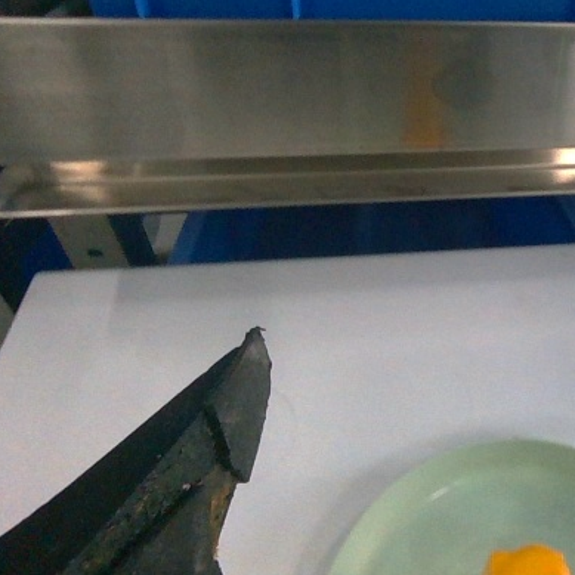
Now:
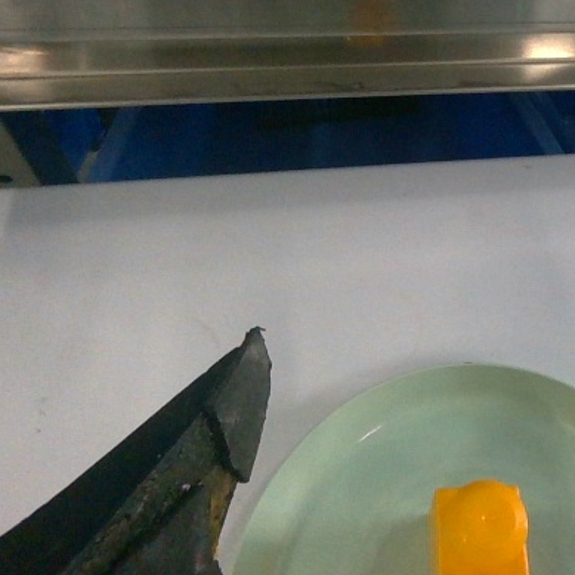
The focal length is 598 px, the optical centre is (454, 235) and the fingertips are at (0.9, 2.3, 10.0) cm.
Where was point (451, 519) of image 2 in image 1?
out of view
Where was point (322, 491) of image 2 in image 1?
[387, 552]
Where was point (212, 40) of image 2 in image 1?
[279, 155]
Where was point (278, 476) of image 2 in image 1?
[350, 538]
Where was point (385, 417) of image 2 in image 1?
[441, 487]
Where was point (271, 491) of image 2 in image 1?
[344, 551]
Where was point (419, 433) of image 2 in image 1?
[472, 502]
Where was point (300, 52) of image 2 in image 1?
[362, 162]
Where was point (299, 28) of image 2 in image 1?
[360, 144]
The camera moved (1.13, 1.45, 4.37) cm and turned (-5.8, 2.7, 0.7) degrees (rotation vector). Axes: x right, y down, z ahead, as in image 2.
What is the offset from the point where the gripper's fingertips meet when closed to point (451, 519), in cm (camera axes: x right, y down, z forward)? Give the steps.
In image 1: out of view, so can't triangulate
Depth ≈ 19.3 cm
Right of the camera = (x − centre x) × depth / focal length = (451 − 454) × 19.3 / 598 = -0.1 cm
Down from the camera = (y − centre y) × depth / focal length = (519 − 235) × 19.3 / 598 = 9.2 cm
Offset = (right, down, depth) − fingertips = (-0.1, 9.2, 19.3) − (0.9, 2.3, 10.0) = (-1.0, 6.9, 9.3) cm
Is that point where the fingertips would close? no
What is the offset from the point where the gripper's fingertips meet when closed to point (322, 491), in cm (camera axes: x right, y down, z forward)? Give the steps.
In image 1: (387, 552)
Lens distortion: small
With the camera's turn undone = (387, 552) rotated by (5.8, -2.7, -0.7) degrees = (365, 481)
Shift in x = 365 − 322 = 43 px
Pixels from centre = 365 − 454 = -89 px
Depth = (focal length × move right − pixels from centre × move ahead) / shift = (598 × 1.13 − (-89) × 4.37) / 43 = (675.74 − (-388.93)) / 43 = 1064.67 / 43 = 24.8 cm
Right of the camera = (x − centre x) × depth / focal length = (322 − 454) × 24.8 / 598 = -5.5 cm
Down from the camera = (y − centre y) × depth / focal length = (491 − 235) × 24.8 / 598 = 10.6 cm
Offset = (right, down, depth) − fingertips = (-5.5, 10.6, 24.8) − (0.9, 2.3, 10.0) = (-6.4, 8.3, 14.8) cm
Is that point where the fingertips would close? no
